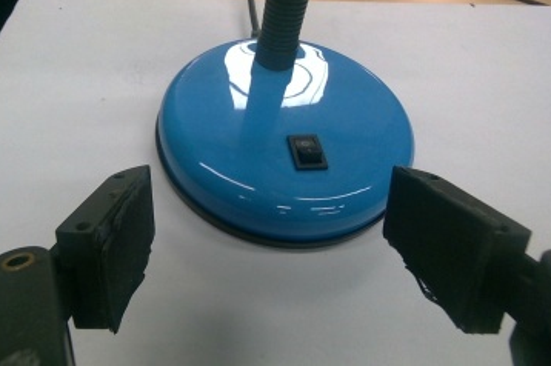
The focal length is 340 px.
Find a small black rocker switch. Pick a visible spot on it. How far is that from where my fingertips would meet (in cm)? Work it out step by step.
Where the fingertips would meet: at (265, 187), depth ≈ 11.2 cm
Small black rocker switch: at (308, 151), depth ≈ 15.7 cm
Forward = object depth − fingertip depth = 15.7 − 11.2 = 4.5 cm
Right of the fingertips ≈ 2.4 cm
Down from the fingertips ≈ -1.6 cm
Straight-line distance = √(forward² + right² + down²) = √(4.5² + 2.4² + (-1.6)²) = 5.3 cm
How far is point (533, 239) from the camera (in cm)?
17.1
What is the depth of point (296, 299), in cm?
14.2
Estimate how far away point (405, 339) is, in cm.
13.6
